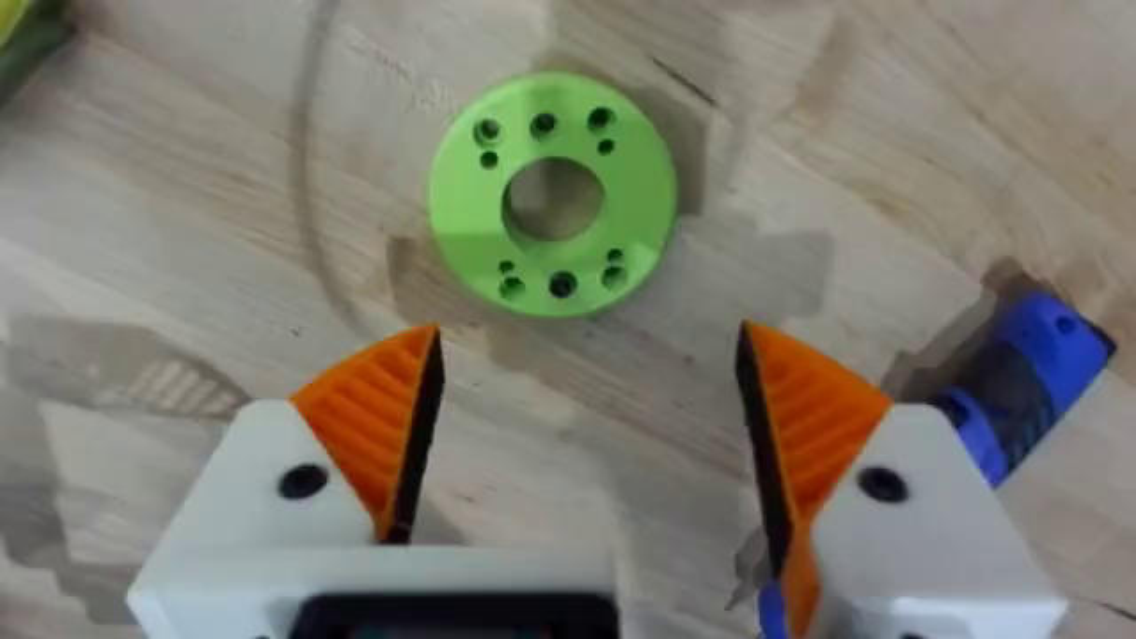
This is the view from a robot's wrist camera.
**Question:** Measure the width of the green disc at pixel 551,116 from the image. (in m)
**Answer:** Something like 0.085m.

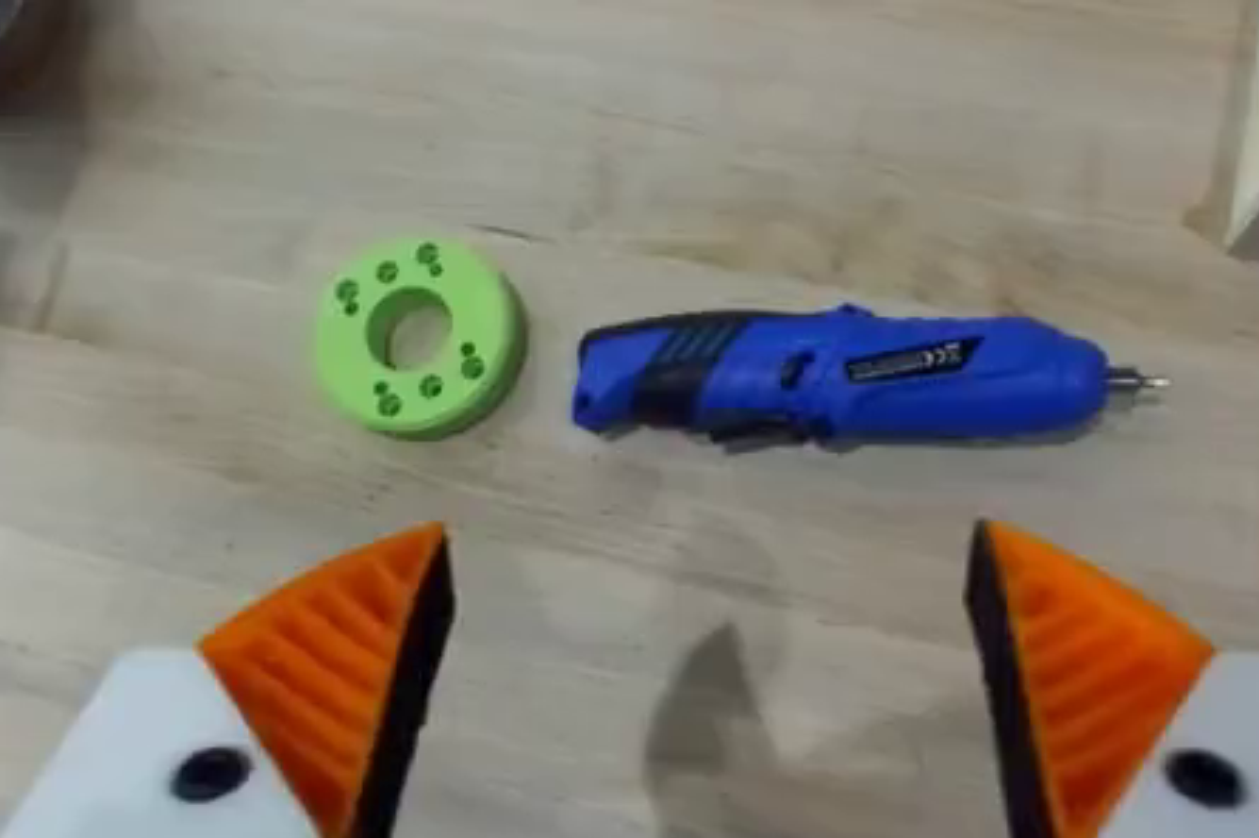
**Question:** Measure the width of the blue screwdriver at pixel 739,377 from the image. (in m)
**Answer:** Something like 0.049m.

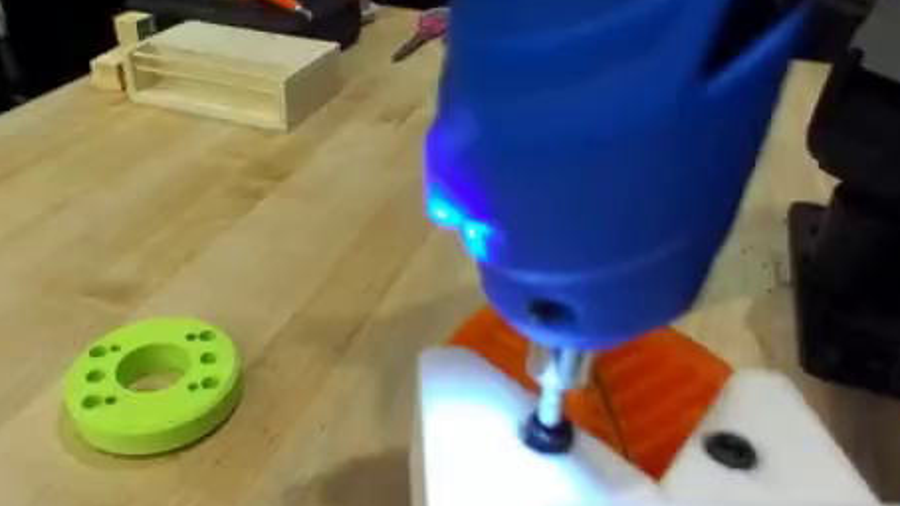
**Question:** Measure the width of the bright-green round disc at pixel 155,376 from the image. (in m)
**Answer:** Something like 0.085m.

